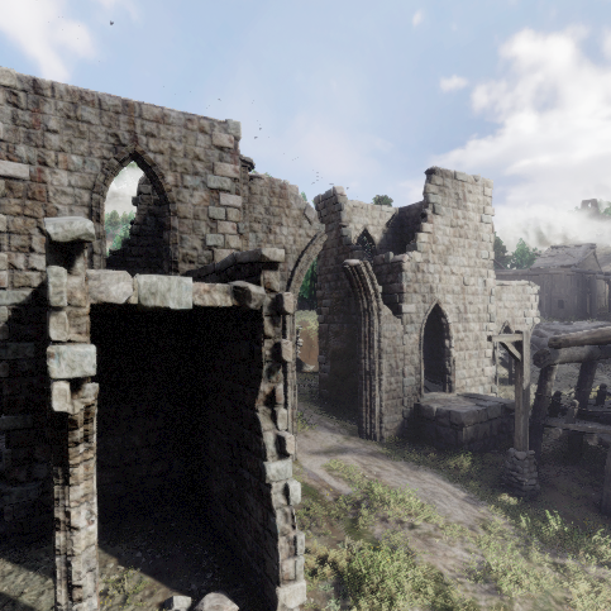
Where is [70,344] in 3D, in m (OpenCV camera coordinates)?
(-2.82, 0.47, 4.72)

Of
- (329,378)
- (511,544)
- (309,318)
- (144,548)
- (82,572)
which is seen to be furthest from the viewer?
(309,318)

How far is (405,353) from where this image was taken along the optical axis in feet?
53.5

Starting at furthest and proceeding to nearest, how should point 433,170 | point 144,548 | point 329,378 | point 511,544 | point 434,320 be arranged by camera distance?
1. point 434,320
2. point 329,378
3. point 433,170
4. point 511,544
5. point 144,548

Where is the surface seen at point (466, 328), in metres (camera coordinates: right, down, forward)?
(7.17, 1.05, 18.42)

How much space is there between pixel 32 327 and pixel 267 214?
7362 millimetres

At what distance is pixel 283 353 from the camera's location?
279 inches

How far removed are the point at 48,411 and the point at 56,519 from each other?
66.9 inches

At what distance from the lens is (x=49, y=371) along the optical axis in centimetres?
440

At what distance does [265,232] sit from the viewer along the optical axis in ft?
43.0

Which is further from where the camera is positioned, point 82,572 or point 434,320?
point 434,320

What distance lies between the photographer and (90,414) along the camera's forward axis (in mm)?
5047

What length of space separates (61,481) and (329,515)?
23.2 ft

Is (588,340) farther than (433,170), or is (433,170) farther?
(433,170)

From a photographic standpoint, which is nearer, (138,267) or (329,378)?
(138,267)

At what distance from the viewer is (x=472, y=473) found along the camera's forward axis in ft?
42.4

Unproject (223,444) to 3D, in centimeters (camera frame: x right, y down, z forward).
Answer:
(-185, 314, 888)

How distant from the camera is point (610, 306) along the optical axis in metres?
48.4

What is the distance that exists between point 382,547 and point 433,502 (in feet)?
8.84

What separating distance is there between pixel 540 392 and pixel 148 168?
13529 mm

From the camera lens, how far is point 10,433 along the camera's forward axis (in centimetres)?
893

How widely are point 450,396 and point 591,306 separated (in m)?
43.0

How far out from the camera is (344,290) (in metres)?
19.4
